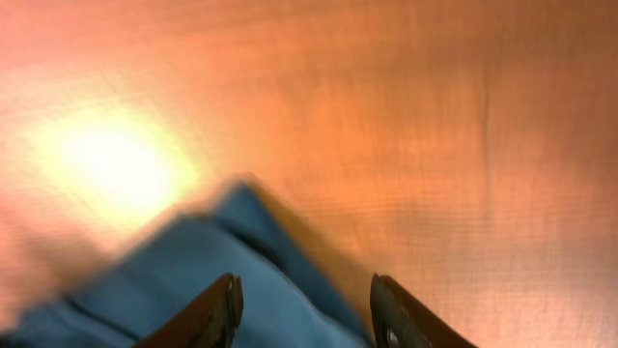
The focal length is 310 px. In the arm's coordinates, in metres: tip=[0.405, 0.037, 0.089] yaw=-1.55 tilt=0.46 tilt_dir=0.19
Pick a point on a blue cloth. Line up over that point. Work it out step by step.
Blue cloth: at (235, 242)
Going straight down, the gripper lands at: (320, 234)
Error right in the image ≈ -0.054 m
Error up in the image ≈ -0.006 m
Image right, in the arm's axes = (cos(yaw), sin(yaw)) = (cos(-1.55), sin(-1.55)) = (0.021, -1.000)
Image up, in the arm's axes = (-sin(yaw), cos(yaw)) = (1.000, 0.021)
Move = error right × image right + error up × image up = -0.054 × (0.021, -1.000) + (-0.006) × (1.000, 0.021) = (-0.007, 0.054) m
Goal = tip + move = (0.405, 0.037) + (-0.007, 0.054) = (0.398, 0.091) m
Length of the move = √((-0.007)² + 0.054²) = 0.054 m
Lined up before the move (within 0.02 m)? 0.054 ≥ 0.02, so no
